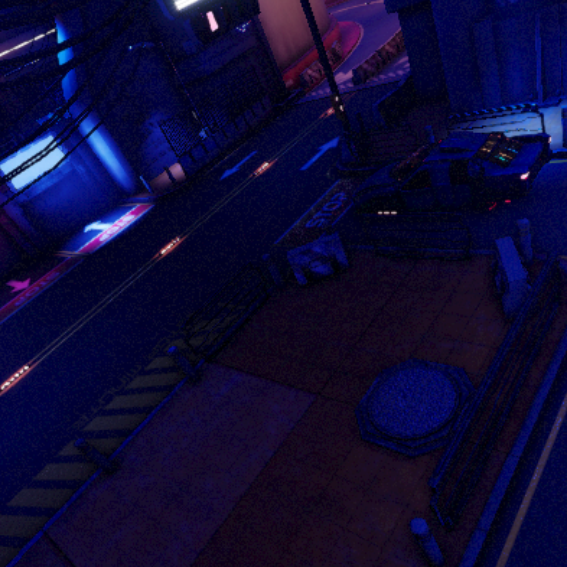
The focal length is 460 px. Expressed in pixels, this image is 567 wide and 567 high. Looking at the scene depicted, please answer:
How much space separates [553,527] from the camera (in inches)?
216

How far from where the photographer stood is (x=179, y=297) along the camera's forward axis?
1585cm

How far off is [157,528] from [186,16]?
12406 mm

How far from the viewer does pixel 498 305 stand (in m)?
8.96

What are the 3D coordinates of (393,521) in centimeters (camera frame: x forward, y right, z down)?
(631, 163, 354)

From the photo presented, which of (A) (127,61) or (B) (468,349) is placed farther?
(A) (127,61)

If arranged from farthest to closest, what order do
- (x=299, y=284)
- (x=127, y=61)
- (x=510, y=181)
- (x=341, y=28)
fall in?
1. (x=341, y=28)
2. (x=127, y=61)
3. (x=299, y=284)
4. (x=510, y=181)

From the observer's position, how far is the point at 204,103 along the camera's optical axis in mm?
27210

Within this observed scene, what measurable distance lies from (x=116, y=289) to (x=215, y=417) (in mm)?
10546

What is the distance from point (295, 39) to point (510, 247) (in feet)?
99.5

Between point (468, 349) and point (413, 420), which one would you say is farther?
point (468, 349)

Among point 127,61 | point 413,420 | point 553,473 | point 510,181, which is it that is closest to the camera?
point 553,473

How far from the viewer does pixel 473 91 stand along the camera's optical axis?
1674cm

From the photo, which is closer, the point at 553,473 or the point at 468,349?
the point at 553,473

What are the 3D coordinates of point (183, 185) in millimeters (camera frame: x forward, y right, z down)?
(26104, -5127, -4986)

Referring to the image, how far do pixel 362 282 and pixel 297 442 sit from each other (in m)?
4.80

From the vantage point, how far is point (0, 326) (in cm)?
2100

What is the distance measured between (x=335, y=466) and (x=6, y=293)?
2252 centimetres

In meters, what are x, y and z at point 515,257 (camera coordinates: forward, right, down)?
(8.53, 4.43, -0.46)

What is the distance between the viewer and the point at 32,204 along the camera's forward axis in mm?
27796

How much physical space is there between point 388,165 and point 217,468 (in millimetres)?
10101

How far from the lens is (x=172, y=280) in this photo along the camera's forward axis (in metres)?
17.2

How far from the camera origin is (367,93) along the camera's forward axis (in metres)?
26.1
